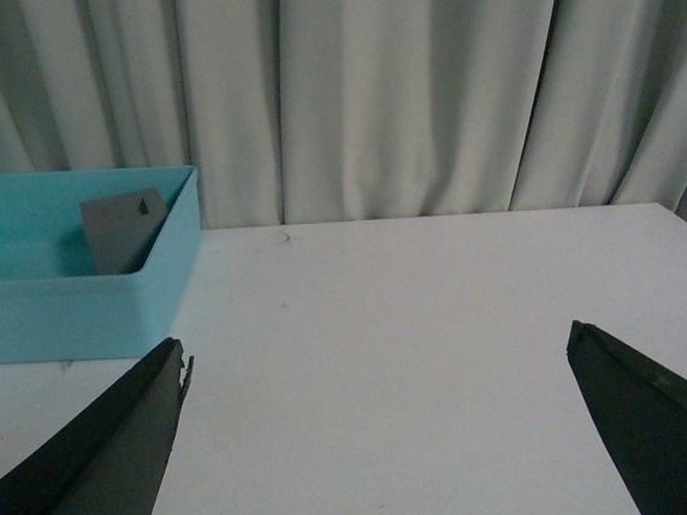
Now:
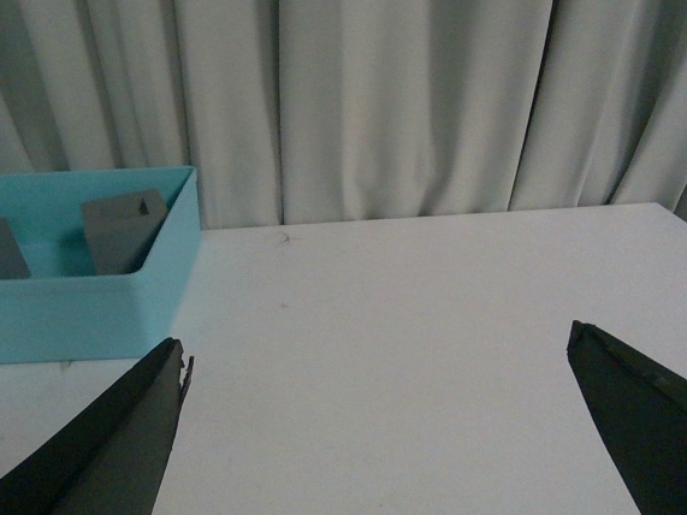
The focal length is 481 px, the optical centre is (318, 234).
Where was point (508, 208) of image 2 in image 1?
[509, 208]
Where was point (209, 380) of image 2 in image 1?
[210, 381]
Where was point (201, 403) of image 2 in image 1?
[201, 403]
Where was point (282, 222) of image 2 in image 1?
[282, 221]
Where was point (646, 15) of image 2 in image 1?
[647, 15]
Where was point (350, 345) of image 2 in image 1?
[351, 346]
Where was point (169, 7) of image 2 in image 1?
[169, 7]
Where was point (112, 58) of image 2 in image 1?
[112, 57]
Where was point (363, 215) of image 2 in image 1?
[364, 215]
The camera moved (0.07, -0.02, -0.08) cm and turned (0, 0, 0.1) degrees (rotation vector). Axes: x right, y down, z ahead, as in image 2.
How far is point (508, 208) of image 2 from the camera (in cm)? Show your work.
Match in image 1: (509, 208)
Lens distortion: small
With the camera's turn undone = (509, 208) rotated by (0, 0, -0.1) degrees = (509, 208)
Shift in x = 509 − 508 = 1 px, too small to triangulate
Depth ≈ 69.1 cm
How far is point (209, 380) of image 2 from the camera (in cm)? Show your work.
Match in image 1: (210, 381)
Lens distortion: small
With the camera's turn undone = (210, 381) rotated by (0, 0, -0.1) degrees = (210, 381)
Shift in x = 210 − 209 = 1 px, too small to triangulate
Depth ≈ 43.9 cm
